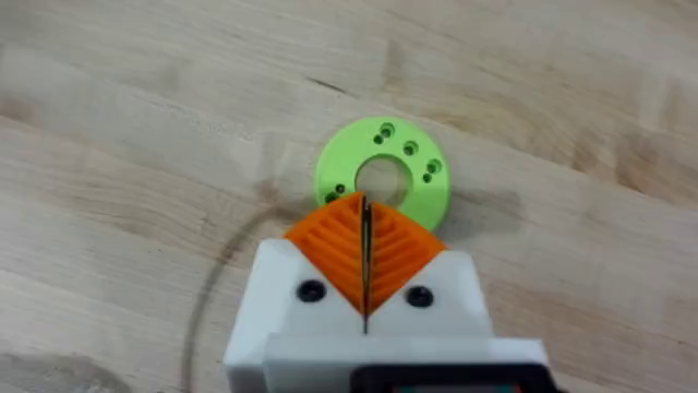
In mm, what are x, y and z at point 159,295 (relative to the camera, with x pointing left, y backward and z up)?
(124, -256, -67)

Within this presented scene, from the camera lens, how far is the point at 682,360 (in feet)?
0.91

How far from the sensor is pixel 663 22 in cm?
30.0

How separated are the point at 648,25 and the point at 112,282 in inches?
16.48

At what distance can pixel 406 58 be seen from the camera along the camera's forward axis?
0.28 meters

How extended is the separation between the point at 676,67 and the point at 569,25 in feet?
0.28

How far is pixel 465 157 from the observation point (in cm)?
27.9

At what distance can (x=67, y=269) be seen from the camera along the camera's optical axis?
0.829ft

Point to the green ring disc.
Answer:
(383,179)

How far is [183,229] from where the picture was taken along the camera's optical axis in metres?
0.26

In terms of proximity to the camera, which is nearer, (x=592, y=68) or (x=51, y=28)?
(x=51, y=28)

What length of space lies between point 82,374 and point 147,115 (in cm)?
16.9

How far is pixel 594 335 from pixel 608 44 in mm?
211

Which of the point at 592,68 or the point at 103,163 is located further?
the point at 592,68

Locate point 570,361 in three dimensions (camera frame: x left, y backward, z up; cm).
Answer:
(-14.8, -27.2, -11.7)

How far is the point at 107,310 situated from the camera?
0.828ft

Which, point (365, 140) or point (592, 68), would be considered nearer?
point (365, 140)

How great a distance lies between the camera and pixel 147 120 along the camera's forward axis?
264 mm
